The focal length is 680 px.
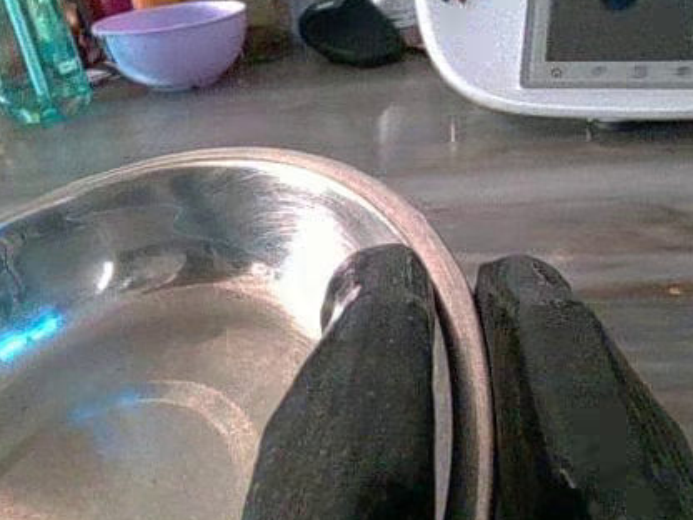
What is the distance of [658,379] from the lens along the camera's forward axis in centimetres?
21.2

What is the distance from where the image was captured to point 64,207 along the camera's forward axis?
176mm

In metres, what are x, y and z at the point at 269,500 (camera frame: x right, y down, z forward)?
(-0.007, 0.022, 0.062)

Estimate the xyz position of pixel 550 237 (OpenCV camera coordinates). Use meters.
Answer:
(0.093, -0.011, 0.301)

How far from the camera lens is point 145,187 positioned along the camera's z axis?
170 mm

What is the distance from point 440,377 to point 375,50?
0.569 m

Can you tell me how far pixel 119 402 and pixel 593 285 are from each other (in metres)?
0.183

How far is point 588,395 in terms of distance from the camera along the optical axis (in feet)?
0.215

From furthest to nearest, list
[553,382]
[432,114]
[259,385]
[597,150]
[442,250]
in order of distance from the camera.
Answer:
[432,114], [597,150], [259,385], [442,250], [553,382]

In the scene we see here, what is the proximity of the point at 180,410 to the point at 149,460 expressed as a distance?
1.3 centimetres

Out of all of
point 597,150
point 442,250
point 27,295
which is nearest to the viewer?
point 442,250

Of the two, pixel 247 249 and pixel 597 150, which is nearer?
pixel 247 249

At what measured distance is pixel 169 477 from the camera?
14.0 cm

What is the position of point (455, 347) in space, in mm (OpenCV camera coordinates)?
(15, 11, 89)

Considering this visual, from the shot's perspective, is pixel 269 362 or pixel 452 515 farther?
pixel 269 362

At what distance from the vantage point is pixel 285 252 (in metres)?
0.162

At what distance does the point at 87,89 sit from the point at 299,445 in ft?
1.979

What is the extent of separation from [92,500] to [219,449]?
0.029 metres

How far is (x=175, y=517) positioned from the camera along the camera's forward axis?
13.1cm

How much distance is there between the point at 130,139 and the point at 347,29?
0.764 ft

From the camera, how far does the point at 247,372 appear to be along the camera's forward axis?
15.6cm

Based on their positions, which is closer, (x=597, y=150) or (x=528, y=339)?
(x=528, y=339)

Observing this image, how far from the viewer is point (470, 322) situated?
0.301ft
